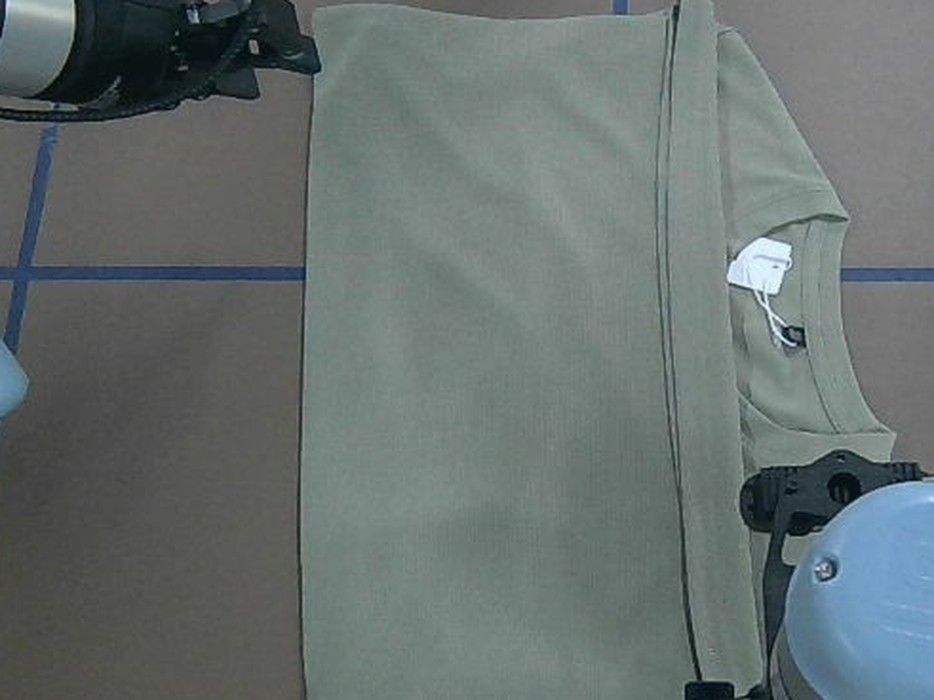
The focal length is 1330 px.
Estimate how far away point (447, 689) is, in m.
0.782
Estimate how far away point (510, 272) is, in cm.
89.1
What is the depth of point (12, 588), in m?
0.820
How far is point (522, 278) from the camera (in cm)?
88.9
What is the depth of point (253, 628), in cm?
81.6
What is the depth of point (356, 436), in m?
0.845
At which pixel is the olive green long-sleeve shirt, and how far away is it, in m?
(518, 213), 0.902 m
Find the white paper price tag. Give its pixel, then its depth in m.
(761, 267), 0.900 m
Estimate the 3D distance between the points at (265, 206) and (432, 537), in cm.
27.6
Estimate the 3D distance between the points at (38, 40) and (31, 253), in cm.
33.1
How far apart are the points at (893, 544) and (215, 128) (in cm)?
69.4
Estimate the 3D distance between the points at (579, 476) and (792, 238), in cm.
22.3
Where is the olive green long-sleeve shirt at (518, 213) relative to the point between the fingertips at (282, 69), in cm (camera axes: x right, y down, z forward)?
13.2, 7.0, 10.1
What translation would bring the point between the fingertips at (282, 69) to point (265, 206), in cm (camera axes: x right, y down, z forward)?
-4.4, 6.3, 11.6
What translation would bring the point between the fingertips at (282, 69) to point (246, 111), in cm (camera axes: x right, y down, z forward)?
-6.4, -0.9, 14.0
